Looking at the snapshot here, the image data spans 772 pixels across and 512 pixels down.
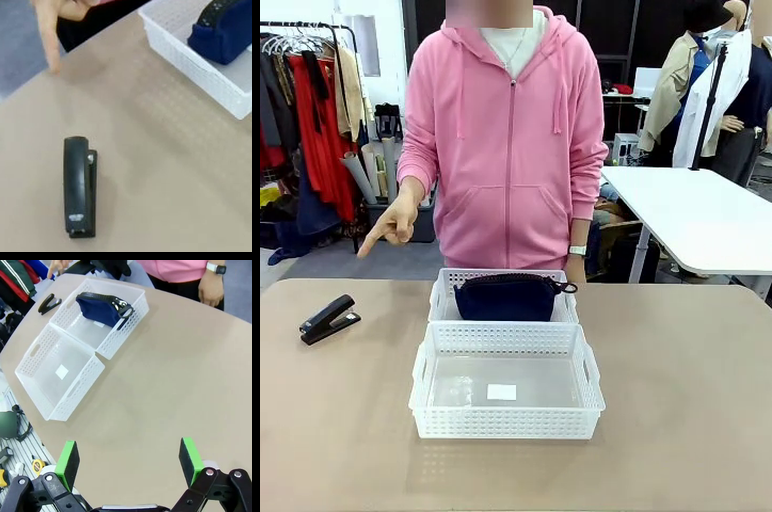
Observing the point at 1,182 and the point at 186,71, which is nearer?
the point at 1,182

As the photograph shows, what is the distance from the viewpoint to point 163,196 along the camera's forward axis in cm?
51.7

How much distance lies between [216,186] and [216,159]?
0.038m

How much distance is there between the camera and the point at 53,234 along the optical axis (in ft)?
1.674

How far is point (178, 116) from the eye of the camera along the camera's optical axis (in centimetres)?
57.8

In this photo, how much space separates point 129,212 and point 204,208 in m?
0.093

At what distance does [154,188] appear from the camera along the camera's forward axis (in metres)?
0.525

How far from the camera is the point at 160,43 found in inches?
23.81

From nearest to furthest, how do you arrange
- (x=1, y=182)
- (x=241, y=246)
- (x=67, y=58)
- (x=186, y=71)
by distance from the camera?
(x=241, y=246) < (x=1, y=182) < (x=186, y=71) < (x=67, y=58)

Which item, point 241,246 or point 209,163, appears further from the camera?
point 209,163

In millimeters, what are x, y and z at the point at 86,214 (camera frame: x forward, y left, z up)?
(480, 47, -102)

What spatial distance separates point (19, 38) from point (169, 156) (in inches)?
65.93

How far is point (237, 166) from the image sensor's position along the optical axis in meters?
0.526

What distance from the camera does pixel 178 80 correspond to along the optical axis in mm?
611

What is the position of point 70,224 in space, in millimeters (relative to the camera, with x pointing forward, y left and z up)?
(477, 67, -113)

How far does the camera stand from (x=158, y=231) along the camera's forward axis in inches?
19.43

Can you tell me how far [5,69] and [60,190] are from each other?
151.6cm

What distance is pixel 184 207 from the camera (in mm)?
506

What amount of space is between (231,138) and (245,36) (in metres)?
0.174

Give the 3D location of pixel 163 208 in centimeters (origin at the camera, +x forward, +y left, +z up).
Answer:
(50.8, -4.6, -10.2)

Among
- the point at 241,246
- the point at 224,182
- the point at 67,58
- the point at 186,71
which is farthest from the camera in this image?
the point at 67,58

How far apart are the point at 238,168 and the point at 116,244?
184 mm
